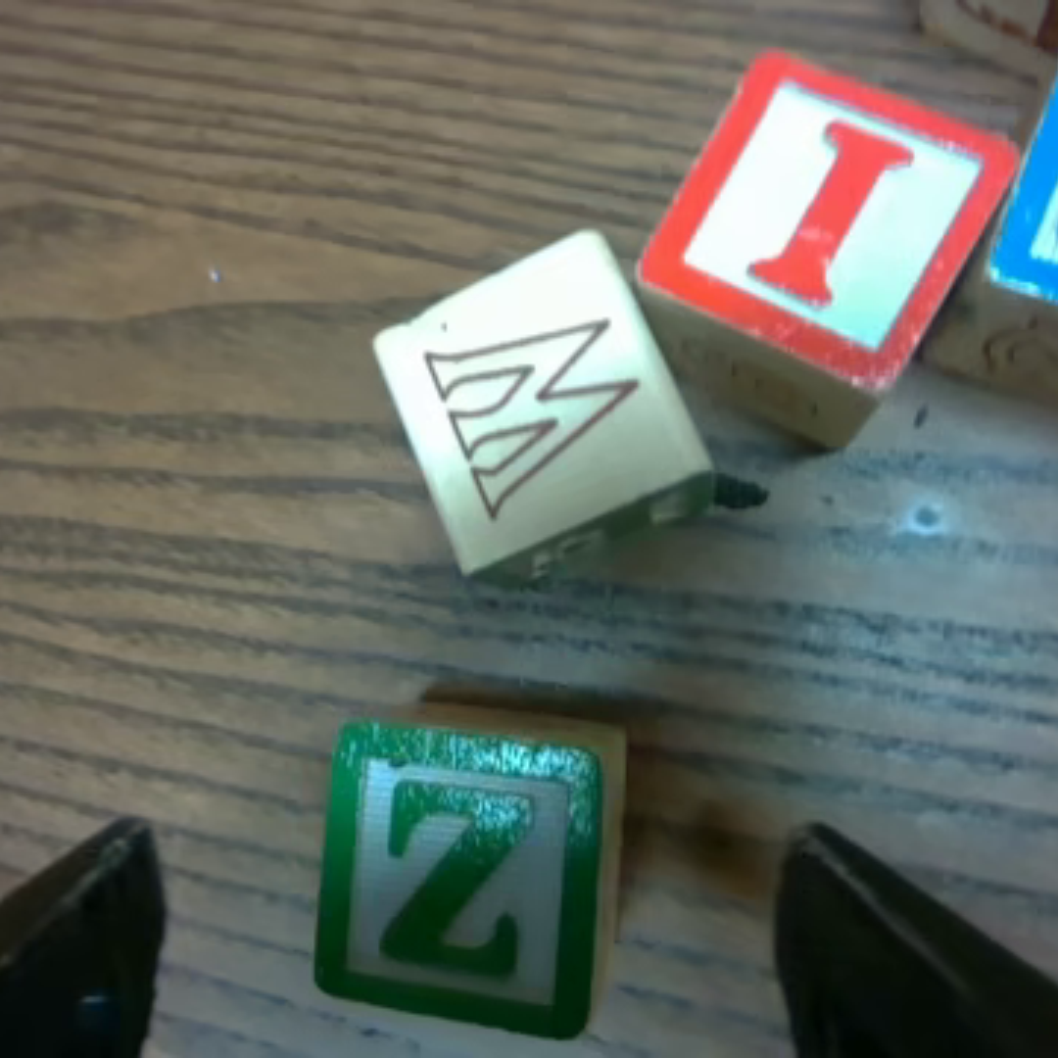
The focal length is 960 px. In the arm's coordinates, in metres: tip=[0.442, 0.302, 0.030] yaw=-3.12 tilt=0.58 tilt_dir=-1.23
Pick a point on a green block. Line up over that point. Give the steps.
Green block: pixel (477, 806)
Going straight down, the gripper lands at: (472, 864)
Offset right in the image: about 0.001 m
Offset up in the image: about 0.005 m
Image right, in the arm's axes = (cos(yaw), sin(yaw)) = (cos(-3.12), sin(-3.12)) = (-1.000, -0.022)
Image up, in the arm's axes = (-sin(yaw), cos(yaw)) = (0.022, -1.000)
Move = offset right * image right + offset up * image up = 0.001 * (-1.000, -0.022) + 0.005 * (0.022, -1.000) = (-0.001, -0.005) m
New position = tip + move = (0.442, 0.302) + (-0.001, -0.005) = (0.441, 0.297) m
Length of the move = sqrt((-0.001)^2 + (-0.005)^2) = 0.005 m
Already lined up (within 0.02 m)? 0.005 < 0.02, so yes
